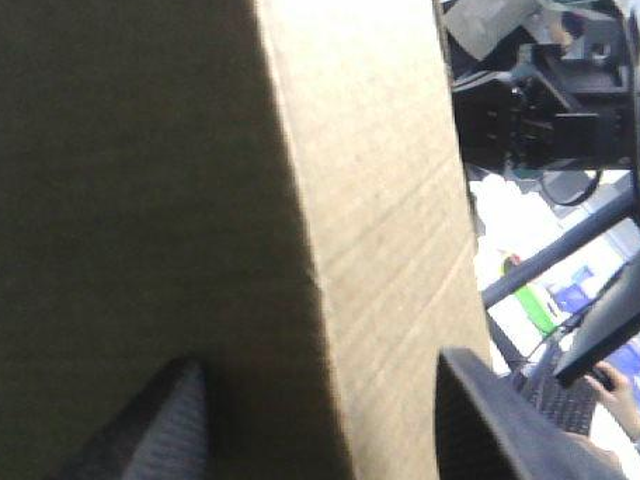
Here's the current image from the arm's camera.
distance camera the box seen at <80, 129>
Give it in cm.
11.2 cm
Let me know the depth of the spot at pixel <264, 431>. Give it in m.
0.117 m
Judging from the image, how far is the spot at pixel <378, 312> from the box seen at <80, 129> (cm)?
6.3 cm
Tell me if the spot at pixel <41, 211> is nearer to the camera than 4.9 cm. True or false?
false
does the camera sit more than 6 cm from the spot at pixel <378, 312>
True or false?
true
